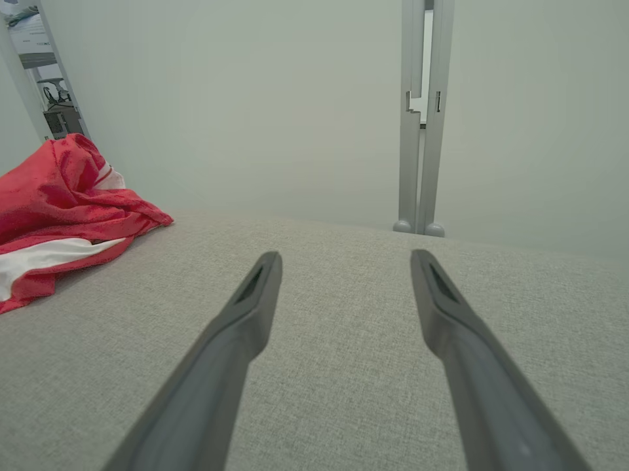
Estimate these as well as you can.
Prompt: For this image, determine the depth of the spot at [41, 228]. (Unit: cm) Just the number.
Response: 35.8

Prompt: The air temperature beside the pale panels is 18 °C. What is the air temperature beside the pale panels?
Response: The air temperature beside the pale panels is 18 °C.

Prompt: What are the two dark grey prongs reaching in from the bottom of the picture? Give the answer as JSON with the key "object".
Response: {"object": "gripper fingers"}

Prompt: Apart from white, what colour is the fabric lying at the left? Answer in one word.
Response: Red

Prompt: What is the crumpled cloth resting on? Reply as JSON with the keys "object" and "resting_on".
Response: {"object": "crumpled cloth", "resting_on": "grey textured surface"}

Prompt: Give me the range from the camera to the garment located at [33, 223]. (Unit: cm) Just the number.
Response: 35.0

